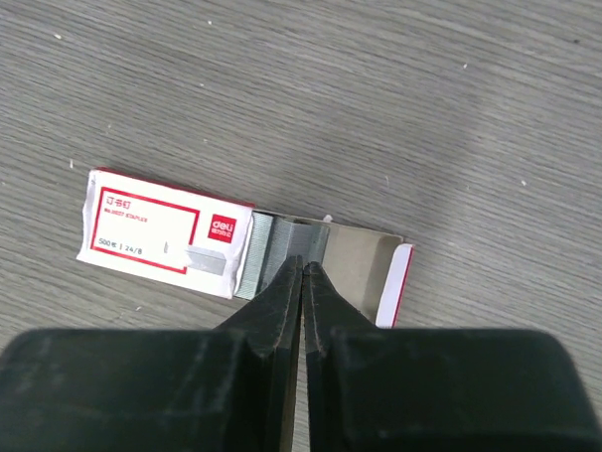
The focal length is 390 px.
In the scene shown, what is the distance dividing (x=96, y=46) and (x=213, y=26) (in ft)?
0.168

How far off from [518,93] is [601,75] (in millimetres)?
33

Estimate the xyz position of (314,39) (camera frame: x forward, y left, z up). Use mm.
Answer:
(159, -6, 77)

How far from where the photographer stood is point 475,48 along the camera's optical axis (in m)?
0.154

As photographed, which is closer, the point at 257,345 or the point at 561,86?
the point at 257,345

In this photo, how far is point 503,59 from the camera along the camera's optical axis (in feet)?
0.503

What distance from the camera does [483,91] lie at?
15.5 cm

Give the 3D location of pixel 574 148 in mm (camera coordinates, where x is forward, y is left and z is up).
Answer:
(154, -111, 31)

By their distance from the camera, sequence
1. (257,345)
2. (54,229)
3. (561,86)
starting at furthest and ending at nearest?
(54,229) > (561,86) > (257,345)

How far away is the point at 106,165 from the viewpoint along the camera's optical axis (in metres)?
0.169

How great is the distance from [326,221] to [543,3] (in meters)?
0.123

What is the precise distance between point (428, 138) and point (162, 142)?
11.2 centimetres

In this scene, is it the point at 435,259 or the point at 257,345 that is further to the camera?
the point at 435,259

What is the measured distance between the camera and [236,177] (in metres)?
0.165

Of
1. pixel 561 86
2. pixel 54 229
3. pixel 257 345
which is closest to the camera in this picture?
pixel 257 345

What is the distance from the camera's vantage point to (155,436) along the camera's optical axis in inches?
1.19

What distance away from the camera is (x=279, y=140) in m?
0.163

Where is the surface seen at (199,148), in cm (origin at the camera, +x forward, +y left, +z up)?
(16.6, 4.3, 3.3)

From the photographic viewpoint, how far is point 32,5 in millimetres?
167

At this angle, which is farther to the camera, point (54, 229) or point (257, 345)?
point (54, 229)

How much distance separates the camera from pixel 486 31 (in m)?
0.153

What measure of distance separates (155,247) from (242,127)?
0.061 metres

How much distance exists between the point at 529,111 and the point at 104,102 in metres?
0.178
